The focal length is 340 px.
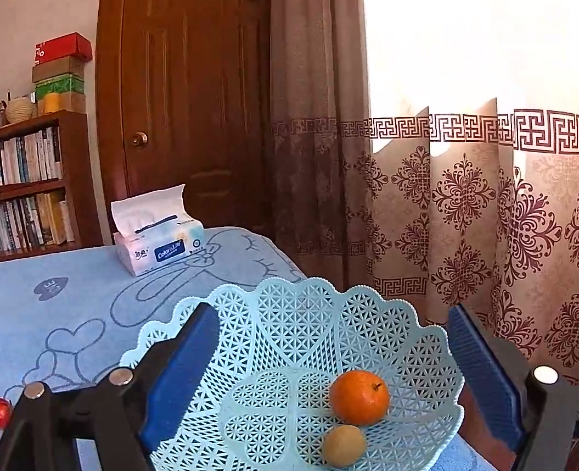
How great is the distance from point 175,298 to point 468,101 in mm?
552

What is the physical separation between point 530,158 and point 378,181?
47.4cm

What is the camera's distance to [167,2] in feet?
3.836

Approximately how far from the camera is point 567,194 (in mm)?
294

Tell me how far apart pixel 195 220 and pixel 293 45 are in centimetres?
77.8

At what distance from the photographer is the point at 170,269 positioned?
1.498 ft

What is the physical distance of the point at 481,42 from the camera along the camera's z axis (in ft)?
1.526

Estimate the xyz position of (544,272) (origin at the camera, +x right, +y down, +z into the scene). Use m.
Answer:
(0.305, 0.050, 0.322)

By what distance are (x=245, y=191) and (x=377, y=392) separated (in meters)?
1.337

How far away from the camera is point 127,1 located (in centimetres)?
112.3

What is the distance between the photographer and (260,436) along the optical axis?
0.640 ft

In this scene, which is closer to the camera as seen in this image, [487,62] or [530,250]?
[530,250]

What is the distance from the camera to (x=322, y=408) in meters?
0.219

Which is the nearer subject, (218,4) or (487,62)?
(487,62)

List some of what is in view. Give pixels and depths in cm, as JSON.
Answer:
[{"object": "brown wooden door", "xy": [201, 78], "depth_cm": 130.9}]

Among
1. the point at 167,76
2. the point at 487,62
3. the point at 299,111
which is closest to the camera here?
the point at 487,62

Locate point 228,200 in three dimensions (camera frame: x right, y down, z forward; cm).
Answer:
(-27.2, -15.2, 146.8)

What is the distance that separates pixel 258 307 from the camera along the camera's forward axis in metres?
0.292
